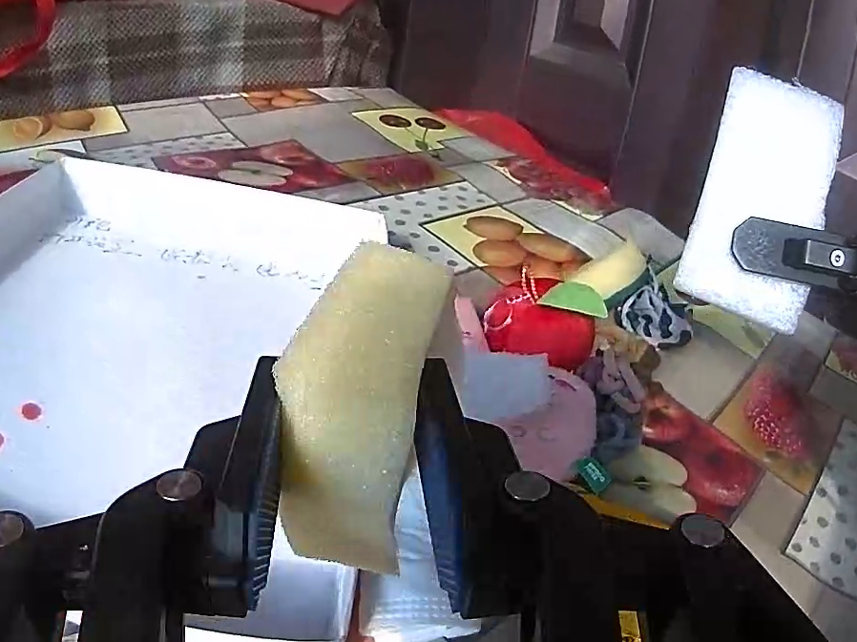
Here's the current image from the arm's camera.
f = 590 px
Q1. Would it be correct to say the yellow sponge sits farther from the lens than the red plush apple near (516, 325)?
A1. no

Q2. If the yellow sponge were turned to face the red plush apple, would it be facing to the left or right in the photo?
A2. right

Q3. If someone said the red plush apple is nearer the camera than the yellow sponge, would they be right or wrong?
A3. wrong

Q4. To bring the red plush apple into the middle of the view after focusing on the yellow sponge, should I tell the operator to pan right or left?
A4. right

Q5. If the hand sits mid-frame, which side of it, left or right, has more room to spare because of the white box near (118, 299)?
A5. right

